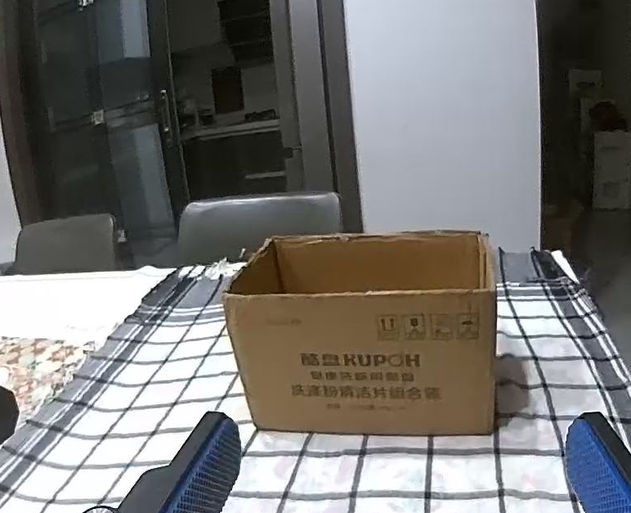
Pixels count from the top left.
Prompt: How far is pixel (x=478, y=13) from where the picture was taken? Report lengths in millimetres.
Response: Roughly 1349 millimetres

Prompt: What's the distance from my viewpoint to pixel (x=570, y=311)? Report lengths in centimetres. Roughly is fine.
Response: Roughly 61 centimetres

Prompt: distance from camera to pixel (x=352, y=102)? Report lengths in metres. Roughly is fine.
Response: Roughly 1.55 metres

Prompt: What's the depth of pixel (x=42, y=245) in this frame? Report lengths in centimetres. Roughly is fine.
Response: Roughly 113 centimetres

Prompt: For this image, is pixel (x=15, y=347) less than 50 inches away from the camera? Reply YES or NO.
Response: YES

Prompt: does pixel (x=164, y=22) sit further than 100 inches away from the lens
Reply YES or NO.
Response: NO

